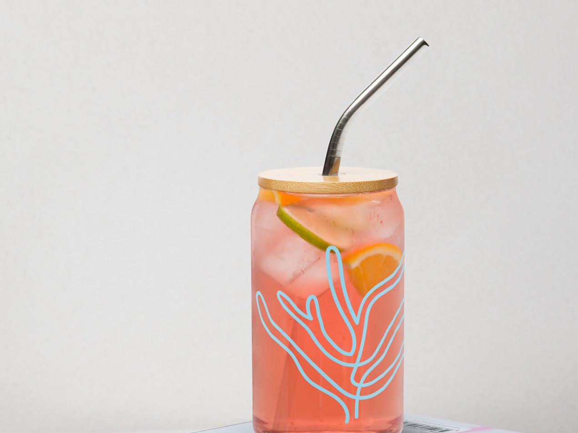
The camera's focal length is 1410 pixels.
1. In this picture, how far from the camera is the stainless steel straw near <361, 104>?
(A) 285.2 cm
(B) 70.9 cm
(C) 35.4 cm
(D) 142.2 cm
(B) 70.9 cm
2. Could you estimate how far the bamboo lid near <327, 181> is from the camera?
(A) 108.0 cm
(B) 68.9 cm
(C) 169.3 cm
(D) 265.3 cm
(B) 68.9 cm
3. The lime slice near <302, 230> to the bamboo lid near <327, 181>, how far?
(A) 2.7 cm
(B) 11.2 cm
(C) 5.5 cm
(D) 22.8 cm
(A) 2.7 cm
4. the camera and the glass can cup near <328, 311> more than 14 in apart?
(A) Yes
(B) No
(A) Yes
